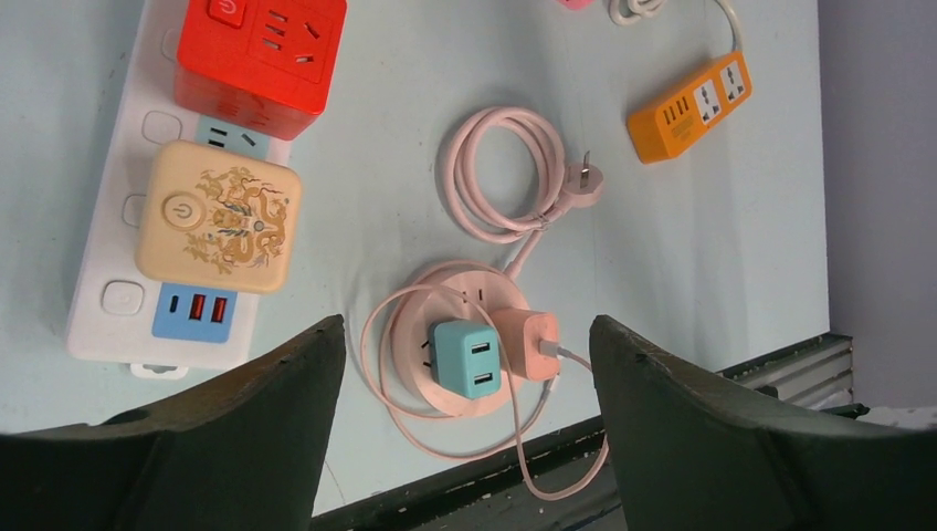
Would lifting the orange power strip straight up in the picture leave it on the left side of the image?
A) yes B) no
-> B) no
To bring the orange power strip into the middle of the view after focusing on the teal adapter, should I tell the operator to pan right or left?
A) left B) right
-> B) right
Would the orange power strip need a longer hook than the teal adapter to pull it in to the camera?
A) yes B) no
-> A) yes
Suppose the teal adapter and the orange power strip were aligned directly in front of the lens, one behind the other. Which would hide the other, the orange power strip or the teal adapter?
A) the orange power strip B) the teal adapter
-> B) the teal adapter
